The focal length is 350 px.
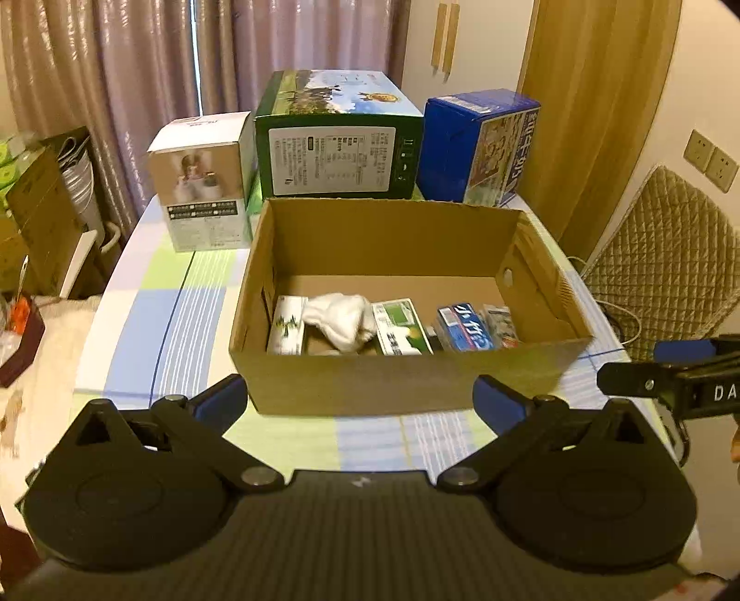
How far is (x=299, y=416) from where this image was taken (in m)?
0.353

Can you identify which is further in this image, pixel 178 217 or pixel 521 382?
pixel 178 217

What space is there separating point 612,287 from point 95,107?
199.1 centimetres

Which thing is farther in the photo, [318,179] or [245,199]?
[245,199]

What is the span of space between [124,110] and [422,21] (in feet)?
4.043

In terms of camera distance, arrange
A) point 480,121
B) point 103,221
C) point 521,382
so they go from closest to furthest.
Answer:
1. point 521,382
2. point 480,121
3. point 103,221

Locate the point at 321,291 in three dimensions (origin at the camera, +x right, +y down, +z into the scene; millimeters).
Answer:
(-55, -4, 473)

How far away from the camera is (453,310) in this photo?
424 mm

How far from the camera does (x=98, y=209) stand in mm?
1222

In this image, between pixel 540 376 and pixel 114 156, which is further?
pixel 114 156

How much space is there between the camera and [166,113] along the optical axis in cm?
113.7

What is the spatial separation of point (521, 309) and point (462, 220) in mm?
144

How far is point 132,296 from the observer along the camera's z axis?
436 millimetres

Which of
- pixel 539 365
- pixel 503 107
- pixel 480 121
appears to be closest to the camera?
pixel 539 365

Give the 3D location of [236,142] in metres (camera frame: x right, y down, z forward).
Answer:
(-0.161, -0.195, 0.394)

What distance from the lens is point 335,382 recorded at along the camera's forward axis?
0.950ft

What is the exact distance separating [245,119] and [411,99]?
0.936 meters

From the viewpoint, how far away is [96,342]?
37.7 cm

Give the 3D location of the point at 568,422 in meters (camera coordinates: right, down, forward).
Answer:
(0.056, 0.035, 0.077)

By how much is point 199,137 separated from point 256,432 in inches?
14.94

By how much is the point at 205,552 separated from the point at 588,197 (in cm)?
106.8

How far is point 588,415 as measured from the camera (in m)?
0.079

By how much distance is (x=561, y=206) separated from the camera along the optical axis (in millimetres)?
809
